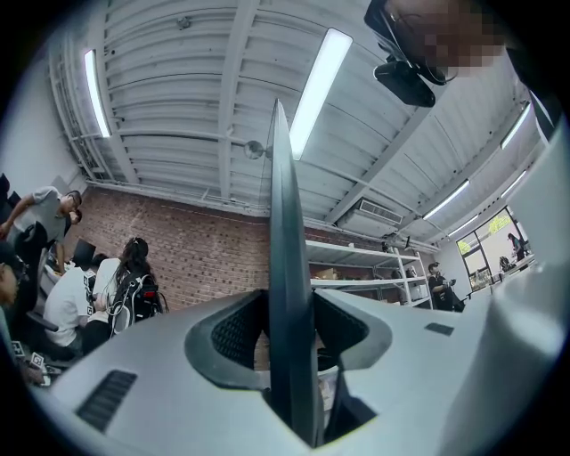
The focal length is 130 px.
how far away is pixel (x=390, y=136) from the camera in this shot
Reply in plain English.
Around 131 cm.

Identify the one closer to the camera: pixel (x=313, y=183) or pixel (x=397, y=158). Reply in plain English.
Pretty sure it's pixel (x=397, y=158).

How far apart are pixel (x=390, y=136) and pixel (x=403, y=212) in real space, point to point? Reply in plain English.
roughly 202 cm

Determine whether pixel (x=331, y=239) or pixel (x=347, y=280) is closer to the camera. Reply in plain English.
Pixel (x=347, y=280), by the look of it.

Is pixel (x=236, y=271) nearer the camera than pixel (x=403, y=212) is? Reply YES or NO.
YES.

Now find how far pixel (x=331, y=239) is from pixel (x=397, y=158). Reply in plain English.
It's about 174 cm.

